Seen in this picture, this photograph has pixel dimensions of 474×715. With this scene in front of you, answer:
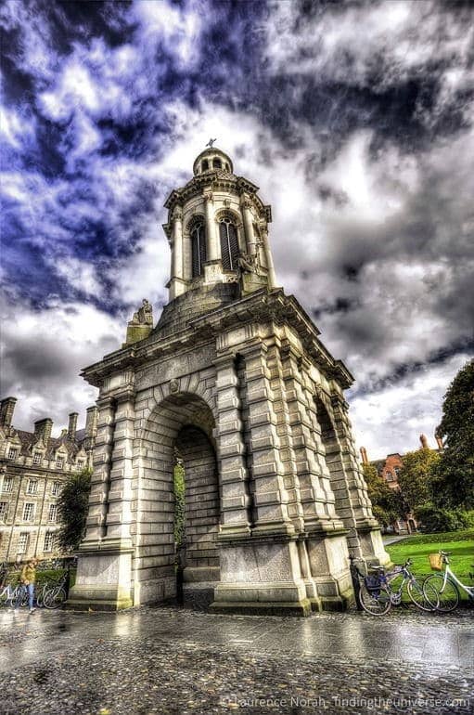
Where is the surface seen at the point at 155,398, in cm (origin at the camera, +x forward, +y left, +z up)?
(1587, 347, -175)

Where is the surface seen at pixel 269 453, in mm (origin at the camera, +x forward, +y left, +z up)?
(11750, -1021, -3019)

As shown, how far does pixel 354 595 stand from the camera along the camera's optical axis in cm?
1055

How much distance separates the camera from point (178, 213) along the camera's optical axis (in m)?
23.8

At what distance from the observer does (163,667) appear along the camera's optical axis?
6281 millimetres

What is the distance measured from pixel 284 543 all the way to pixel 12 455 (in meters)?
47.4

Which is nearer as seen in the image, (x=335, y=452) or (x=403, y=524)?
(x=335, y=452)

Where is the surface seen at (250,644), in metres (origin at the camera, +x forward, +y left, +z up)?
(7.21, -0.27, -5.54)

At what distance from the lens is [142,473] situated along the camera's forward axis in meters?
15.1

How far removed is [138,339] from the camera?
18.5 meters

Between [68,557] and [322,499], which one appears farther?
[68,557]

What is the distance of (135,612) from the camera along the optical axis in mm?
11836

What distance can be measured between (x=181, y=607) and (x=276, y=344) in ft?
30.7

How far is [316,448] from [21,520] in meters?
45.1

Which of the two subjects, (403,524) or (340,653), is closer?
(340,653)

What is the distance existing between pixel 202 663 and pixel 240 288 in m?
12.6

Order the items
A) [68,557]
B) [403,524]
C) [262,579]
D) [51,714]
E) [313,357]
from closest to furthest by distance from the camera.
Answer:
1. [51,714]
2. [262,579]
3. [313,357]
4. [68,557]
5. [403,524]

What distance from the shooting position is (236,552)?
11.0 metres

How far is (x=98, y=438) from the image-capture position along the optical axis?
1594 cm

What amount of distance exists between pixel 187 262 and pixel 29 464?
39.3 m

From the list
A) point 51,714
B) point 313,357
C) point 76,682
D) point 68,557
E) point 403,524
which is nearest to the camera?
point 51,714

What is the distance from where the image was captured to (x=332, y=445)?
742 inches

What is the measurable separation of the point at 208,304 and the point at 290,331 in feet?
16.1
